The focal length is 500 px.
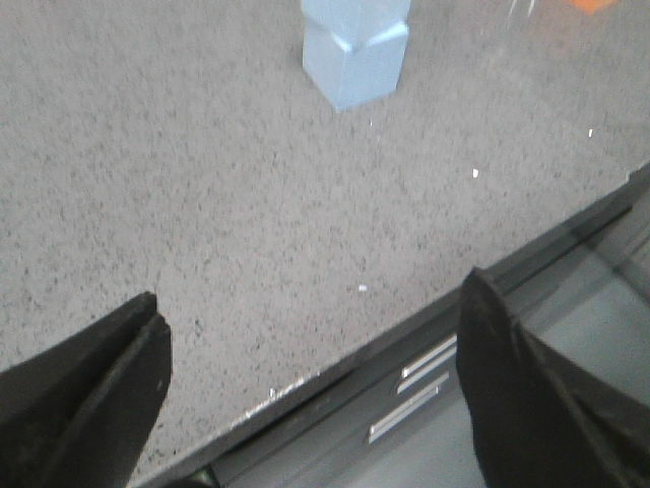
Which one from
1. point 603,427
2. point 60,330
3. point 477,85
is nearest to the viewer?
point 603,427

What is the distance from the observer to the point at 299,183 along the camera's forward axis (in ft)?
1.20

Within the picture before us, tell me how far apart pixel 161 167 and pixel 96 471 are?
12.11 inches

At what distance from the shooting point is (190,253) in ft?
1.07

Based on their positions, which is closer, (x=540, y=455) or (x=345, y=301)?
(x=540, y=455)

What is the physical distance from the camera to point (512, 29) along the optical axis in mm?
503

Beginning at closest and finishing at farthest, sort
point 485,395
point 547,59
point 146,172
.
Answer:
point 485,395 → point 146,172 → point 547,59

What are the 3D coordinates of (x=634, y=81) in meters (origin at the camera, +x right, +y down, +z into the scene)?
(0.288, -0.130, 0.469)

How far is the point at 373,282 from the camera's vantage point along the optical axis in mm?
323

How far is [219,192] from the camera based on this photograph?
356mm

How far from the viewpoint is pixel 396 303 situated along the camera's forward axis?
0.32m

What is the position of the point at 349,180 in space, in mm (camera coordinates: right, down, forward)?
(18, -31, 372)

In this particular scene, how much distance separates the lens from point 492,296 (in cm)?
10.2

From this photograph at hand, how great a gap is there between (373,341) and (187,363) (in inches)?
4.31

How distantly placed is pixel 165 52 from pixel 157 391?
0.40 metres

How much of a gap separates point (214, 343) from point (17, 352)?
108 mm

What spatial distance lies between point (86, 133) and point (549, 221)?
350 millimetres

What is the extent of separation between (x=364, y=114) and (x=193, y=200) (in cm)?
15.8

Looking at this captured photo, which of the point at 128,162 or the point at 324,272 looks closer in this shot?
the point at 324,272

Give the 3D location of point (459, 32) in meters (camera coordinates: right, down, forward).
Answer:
(0.132, -0.187, 0.495)

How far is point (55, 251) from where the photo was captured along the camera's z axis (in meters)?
0.32

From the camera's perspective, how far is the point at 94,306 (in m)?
0.30

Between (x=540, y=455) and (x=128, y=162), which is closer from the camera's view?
(x=540, y=455)
